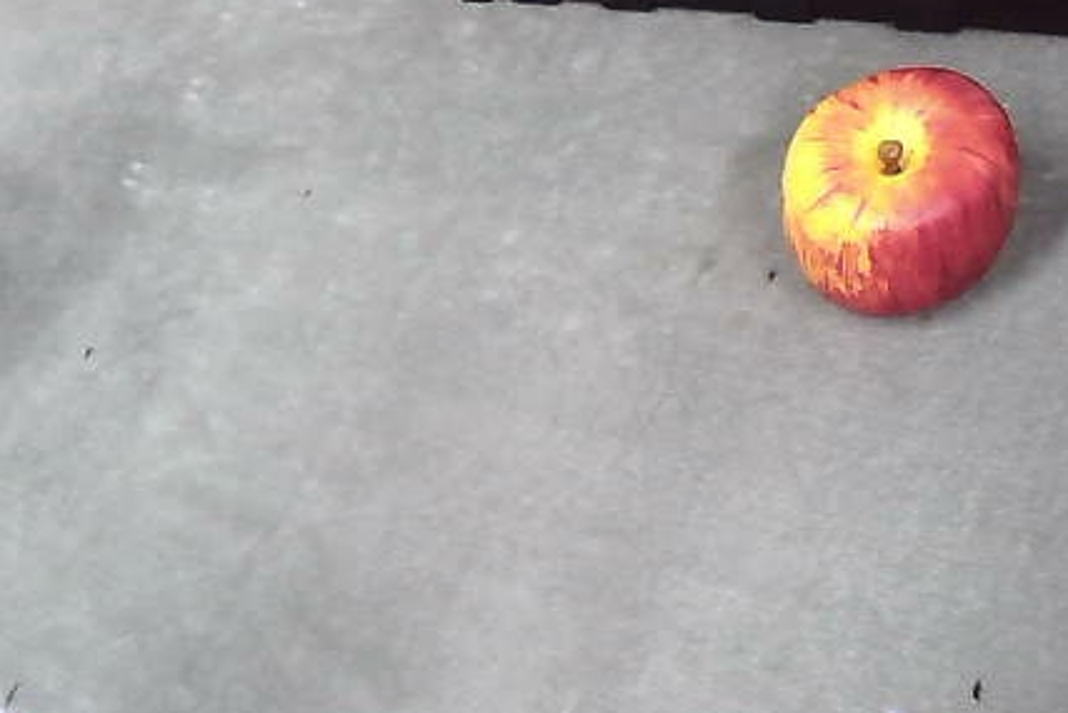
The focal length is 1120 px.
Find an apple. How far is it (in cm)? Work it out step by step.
Location: (904, 168)
Edges: (901, 68), (901, 313)
Size in the image = 313 - 68 = 245 px
True size ≈ 7.4 cm
Distance from the camera = focal length · true size / size in the image = 1120 · 7.4 / 245 = 33.8 cm
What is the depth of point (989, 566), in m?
0.341
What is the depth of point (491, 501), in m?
0.407
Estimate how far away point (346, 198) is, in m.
0.496
